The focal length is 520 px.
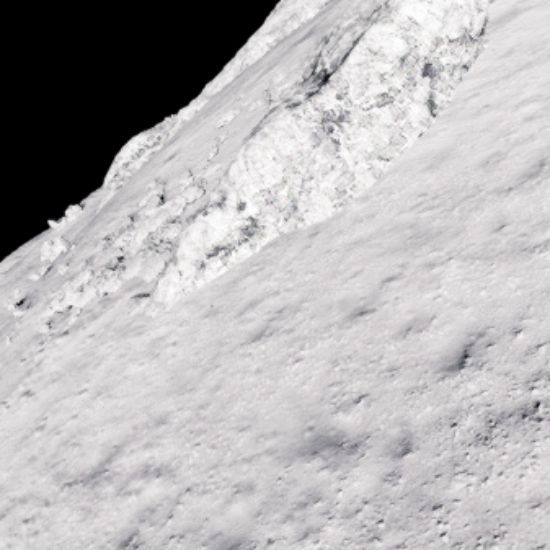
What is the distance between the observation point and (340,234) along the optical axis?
11.7 metres

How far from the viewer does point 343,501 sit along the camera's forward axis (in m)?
7.21

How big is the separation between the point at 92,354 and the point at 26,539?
493 centimetres

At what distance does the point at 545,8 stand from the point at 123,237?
1438 cm

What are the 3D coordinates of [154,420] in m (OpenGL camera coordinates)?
(-2.49, -2.81, -10.89)

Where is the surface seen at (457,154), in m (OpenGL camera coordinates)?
(3.80, 2.63, -11.31)

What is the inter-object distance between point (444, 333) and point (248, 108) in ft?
45.9

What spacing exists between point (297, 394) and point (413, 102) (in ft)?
24.3

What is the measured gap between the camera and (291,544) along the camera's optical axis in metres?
7.21

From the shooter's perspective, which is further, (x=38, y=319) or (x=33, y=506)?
(x=38, y=319)

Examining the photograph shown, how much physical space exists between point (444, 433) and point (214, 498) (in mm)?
3607

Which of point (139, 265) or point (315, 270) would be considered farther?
point (139, 265)

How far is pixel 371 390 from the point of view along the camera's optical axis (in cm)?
826

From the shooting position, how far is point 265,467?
8.39m

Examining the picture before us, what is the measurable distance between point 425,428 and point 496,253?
10.3 ft

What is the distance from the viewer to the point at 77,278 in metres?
18.1

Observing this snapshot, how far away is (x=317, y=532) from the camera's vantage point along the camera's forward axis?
7.11 m

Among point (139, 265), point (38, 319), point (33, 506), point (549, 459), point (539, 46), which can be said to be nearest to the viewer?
point (549, 459)

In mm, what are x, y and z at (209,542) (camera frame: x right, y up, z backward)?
(-984, -3629, -7979)

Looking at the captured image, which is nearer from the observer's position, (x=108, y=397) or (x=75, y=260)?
(x=108, y=397)

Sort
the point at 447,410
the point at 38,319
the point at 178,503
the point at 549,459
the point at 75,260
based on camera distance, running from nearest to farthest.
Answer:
1. the point at 549,459
2. the point at 447,410
3. the point at 178,503
4. the point at 38,319
5. the point at 75,260

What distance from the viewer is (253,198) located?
13.1 m

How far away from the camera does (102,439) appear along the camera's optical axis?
11.5m
